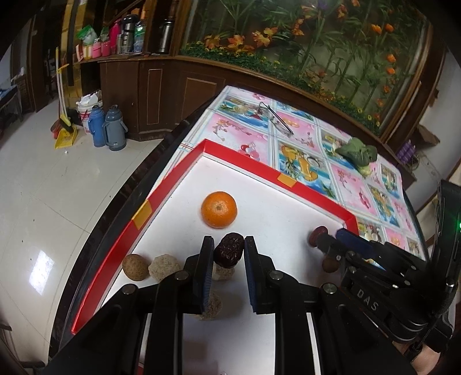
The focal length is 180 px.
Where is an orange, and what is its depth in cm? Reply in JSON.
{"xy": [219, 209], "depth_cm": 15.7}
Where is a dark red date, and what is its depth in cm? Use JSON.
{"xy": [228, 249], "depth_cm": 11.4}
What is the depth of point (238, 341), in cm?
11.0
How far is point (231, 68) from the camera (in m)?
0.913
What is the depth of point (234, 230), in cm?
17.9
